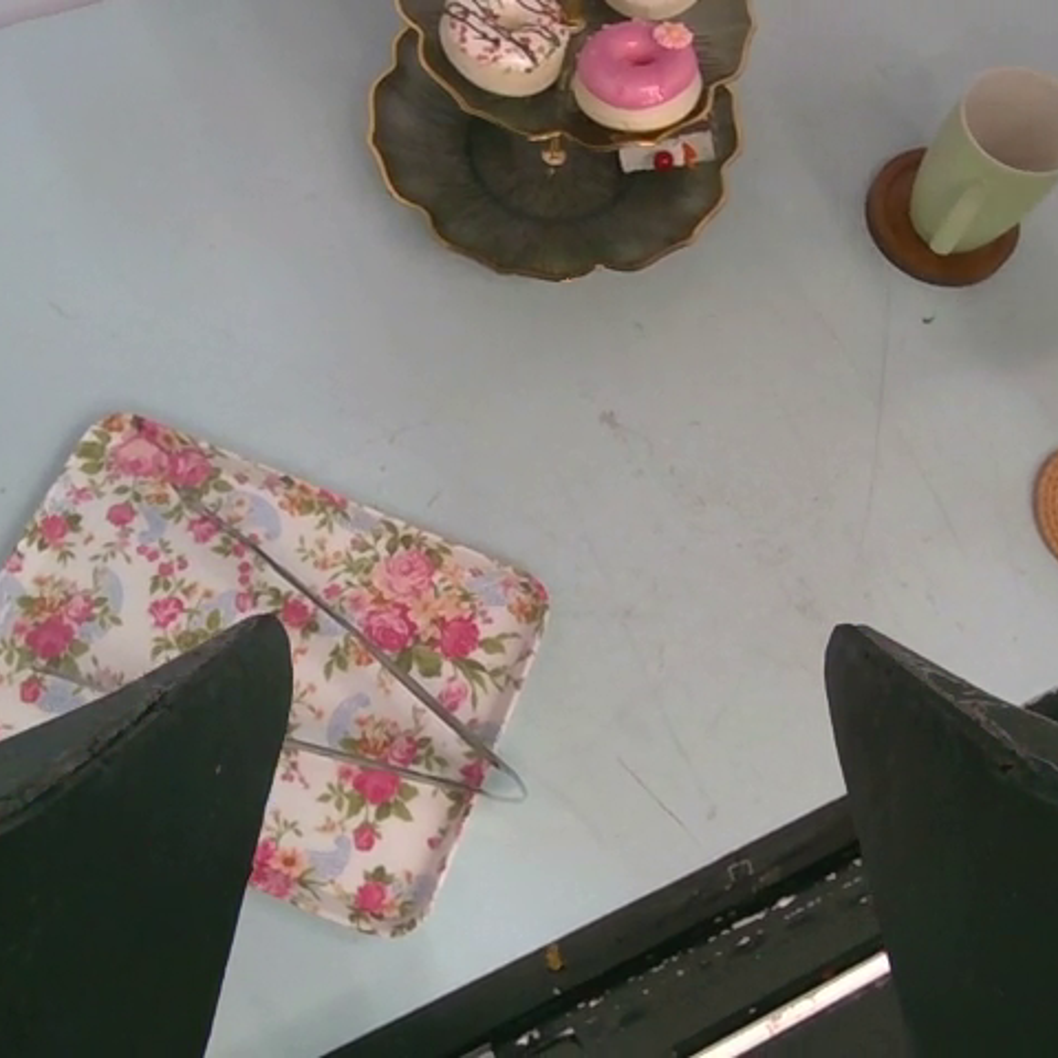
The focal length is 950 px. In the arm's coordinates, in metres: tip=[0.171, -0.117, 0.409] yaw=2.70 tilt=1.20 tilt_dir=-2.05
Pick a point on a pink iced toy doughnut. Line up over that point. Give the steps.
Pink iced toy doughnut: at (638, 65)
Going straight down, the gripper lands at: (502, 785)
Offset right in the picture ≈ 0.064 m
Offset up in the picture ≈ 0.361 m
Picture right, in the arm's axes = (cos(yaw), sin(yaw)) = (cos(2.70), sin(2.70)) = (-0.904, 0.427)
Picture up, in the arm's axes = (-sin(yaw), cos(yaw)) = (-0.427, -0.904)
Move = offset right × picture right + offset up × picture up = 0.064 × (-0.904, 0.427) + 0.361 × (-0.427, -0.904) = (-0.212, -0.299) m
Goal = tip + move = (0.171, -0.117) + (-0.212, -0.299) = (-0.041, -0.416) m
Distance to move = √((-0.212)² + (-0.299)²) = 0.367 m
Already lined up (within 0.02 m)? 0.367 ≥ 0.02, so no
